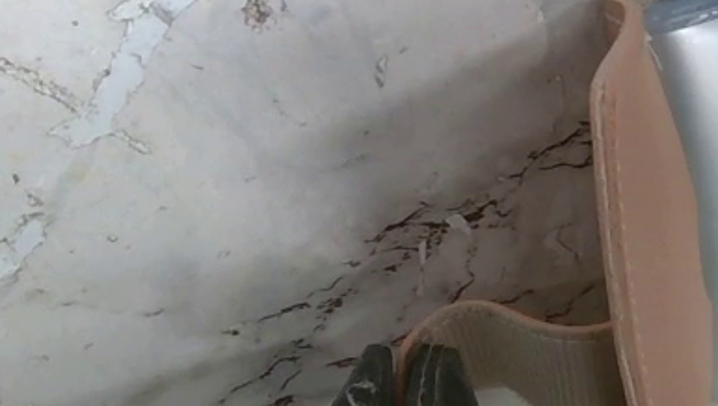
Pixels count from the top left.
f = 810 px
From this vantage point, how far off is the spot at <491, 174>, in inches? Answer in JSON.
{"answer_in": 6.7}
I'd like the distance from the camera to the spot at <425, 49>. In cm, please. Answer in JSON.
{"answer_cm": 16.0}
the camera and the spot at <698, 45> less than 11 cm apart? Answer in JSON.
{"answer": false}
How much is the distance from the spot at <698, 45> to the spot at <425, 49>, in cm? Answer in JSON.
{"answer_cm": 5.4}
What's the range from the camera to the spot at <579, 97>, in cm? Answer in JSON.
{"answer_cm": 17.2}
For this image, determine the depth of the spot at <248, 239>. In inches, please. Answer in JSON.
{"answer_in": 6.2}
